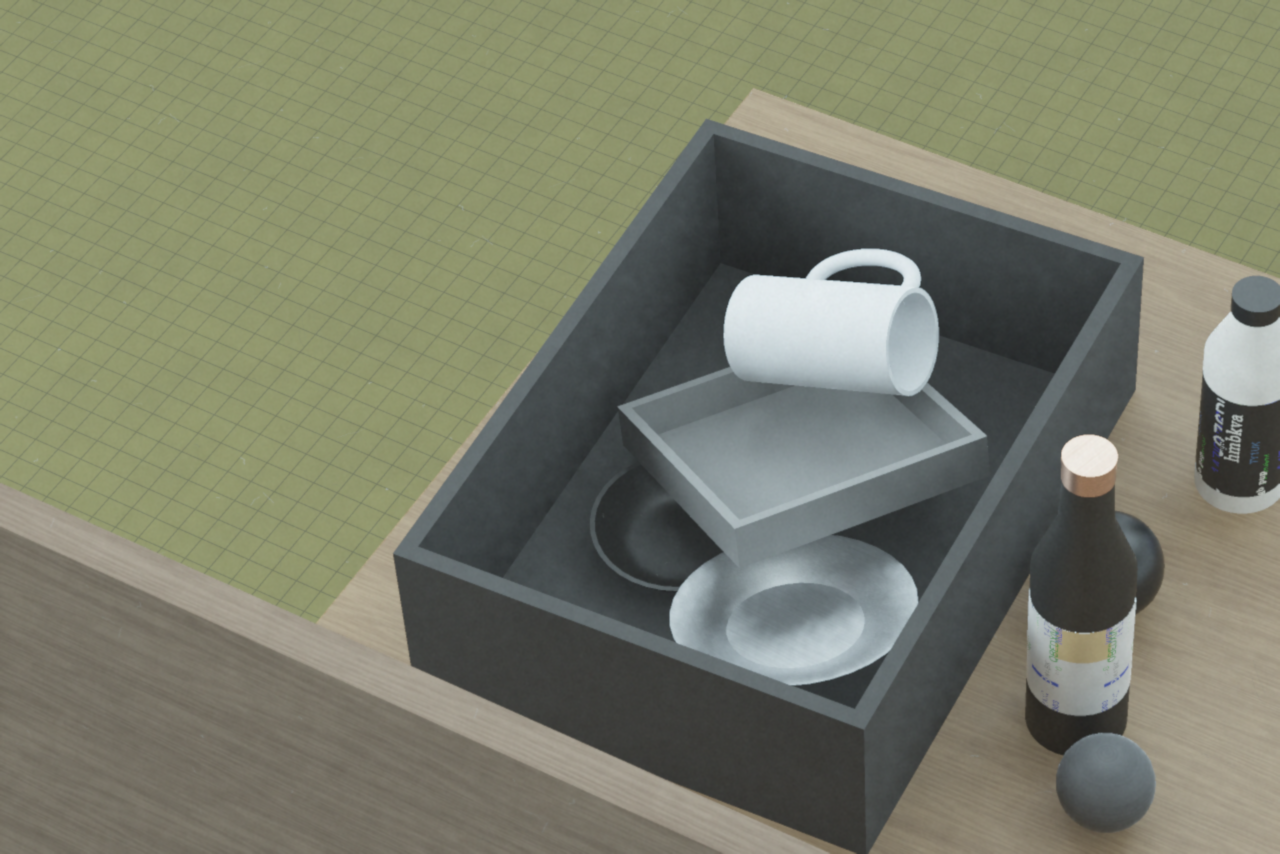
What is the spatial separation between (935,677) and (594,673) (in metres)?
0.20

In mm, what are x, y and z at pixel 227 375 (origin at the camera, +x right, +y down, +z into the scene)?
(-359, -45, 3254)

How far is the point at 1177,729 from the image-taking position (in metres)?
2.19

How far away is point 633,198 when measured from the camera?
11.069 feet

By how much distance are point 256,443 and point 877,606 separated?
109.4 cm

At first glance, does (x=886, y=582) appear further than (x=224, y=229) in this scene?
No

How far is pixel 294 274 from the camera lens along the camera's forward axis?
3.33 metres

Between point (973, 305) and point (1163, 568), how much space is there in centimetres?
24.2

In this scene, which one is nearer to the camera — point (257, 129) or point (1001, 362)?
point (1001, 362)

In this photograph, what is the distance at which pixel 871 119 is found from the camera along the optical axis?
3426 millimetres

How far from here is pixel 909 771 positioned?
85.33 inches

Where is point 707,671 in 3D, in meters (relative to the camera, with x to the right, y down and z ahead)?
(0.038, 0.136, 2.086)

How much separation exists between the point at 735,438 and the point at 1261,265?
42.48 inches

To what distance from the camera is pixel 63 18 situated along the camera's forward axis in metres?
3.58

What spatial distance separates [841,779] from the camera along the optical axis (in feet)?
6.88

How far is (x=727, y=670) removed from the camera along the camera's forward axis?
208.5 cm

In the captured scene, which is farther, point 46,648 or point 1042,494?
point 1042,494
